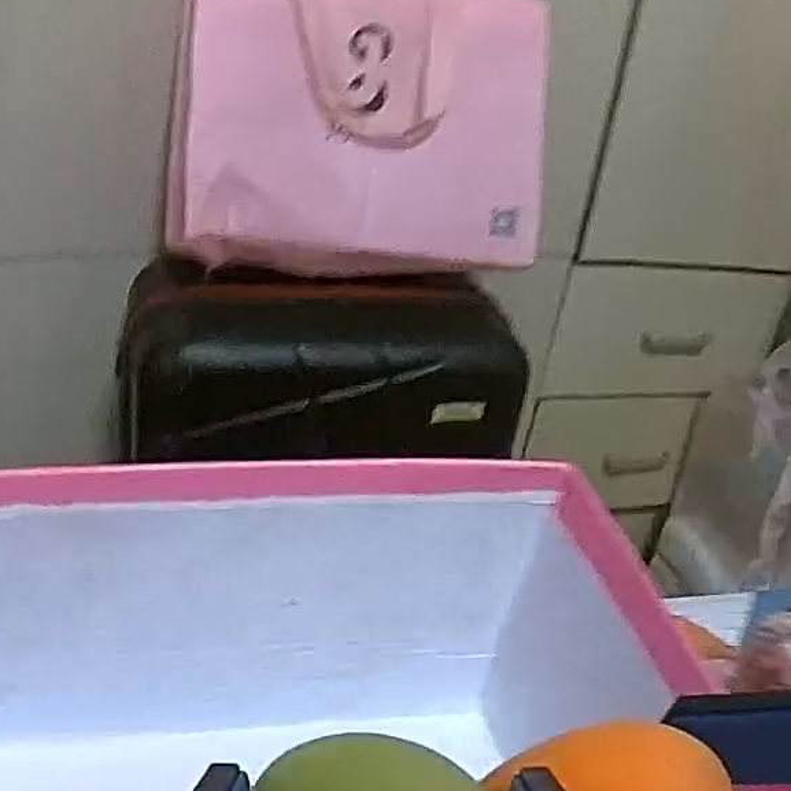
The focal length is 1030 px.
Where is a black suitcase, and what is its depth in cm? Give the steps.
Pixel: (325, 362)
Edges: (117, 358), (527, 358)
Span in the image = 527 - 117 = 410 px
True span: about 35.9 cm
Depth = focal length * true span / span in the image = 1030 * 35.9 / 410 = 90.2 cm
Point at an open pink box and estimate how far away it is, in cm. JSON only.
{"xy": [220, 485], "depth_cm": 27.3}
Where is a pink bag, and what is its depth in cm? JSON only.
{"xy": [358, 114], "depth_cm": 81.1}
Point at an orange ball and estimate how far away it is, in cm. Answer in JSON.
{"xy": [632, 783], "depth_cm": 15.7}
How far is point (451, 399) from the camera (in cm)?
88.8
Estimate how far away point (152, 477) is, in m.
0.266
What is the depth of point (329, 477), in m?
0.282
